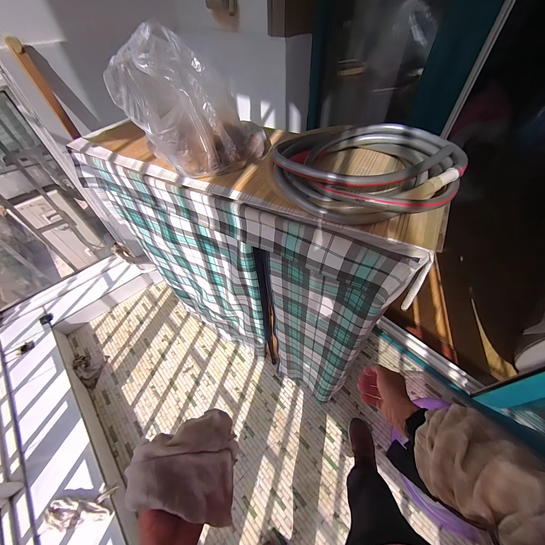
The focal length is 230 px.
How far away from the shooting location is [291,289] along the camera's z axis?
0.657m

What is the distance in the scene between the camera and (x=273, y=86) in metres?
0.780

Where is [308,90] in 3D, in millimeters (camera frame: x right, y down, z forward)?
(125, -637, 817)

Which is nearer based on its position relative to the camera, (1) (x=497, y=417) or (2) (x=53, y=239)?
(1) (x=497, y=417)

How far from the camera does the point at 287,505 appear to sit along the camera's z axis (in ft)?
2.996

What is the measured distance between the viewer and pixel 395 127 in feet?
1.782

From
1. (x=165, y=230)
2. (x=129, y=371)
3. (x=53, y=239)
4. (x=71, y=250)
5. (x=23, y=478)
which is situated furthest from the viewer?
(x=71, y=250)

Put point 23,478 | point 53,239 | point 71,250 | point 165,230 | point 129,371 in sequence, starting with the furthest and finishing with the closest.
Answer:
point 71,250
point 53,239
point 129,371
point 23,478
point 165,230

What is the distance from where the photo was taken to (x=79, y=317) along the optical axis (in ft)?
4.646

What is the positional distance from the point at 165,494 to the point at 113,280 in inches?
60.29

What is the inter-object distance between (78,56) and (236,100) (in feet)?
1.749

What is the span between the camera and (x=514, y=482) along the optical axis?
0.234m

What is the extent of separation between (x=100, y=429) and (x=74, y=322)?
64.7cm

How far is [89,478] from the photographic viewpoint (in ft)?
3.001

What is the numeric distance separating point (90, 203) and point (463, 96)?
1.605 meters

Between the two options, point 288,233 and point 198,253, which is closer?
point 288,233

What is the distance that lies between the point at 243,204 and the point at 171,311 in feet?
3.973

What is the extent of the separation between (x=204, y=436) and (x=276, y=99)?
94.9 centimetres

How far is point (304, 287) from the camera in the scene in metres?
0.612

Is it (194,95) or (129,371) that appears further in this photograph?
(129,371)

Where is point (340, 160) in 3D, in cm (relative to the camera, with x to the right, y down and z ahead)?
(16.5, -27.2, 57.0)

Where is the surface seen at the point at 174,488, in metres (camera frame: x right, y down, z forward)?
(-0.113, 0.250, 0.272)

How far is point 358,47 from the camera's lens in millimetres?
1127
